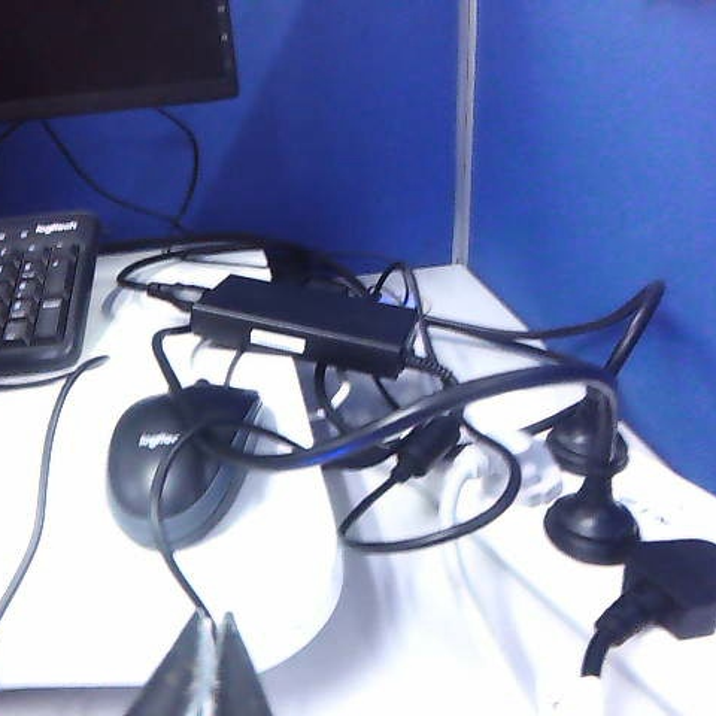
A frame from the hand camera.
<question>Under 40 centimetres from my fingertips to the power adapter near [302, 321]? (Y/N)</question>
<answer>Y</answer>
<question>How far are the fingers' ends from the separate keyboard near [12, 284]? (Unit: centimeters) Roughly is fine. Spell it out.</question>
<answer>forty centimetres</answer>
